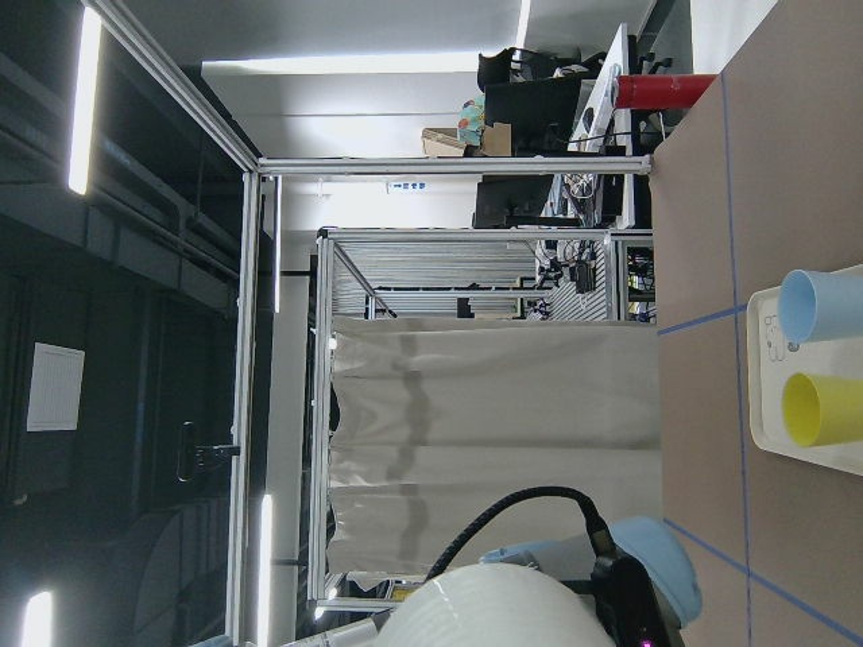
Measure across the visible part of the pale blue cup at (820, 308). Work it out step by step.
Physical size: about 6.7 cm
Edge pixels: (820, 272), (820, 340)
Size in pixels = 340 - 272 = 68 px
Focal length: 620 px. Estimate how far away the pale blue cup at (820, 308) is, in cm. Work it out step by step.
Depth = focal length * physical size / size in pixels = 620 * 6.7 / 68 = 61.1 cm
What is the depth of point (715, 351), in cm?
105.6
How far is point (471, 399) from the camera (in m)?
1.944
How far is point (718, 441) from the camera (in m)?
1.049
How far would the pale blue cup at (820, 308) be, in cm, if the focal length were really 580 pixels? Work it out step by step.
Depth = focal length * physical size / size in pixels = 580 * 6.7 / 68 = 57.1 cm
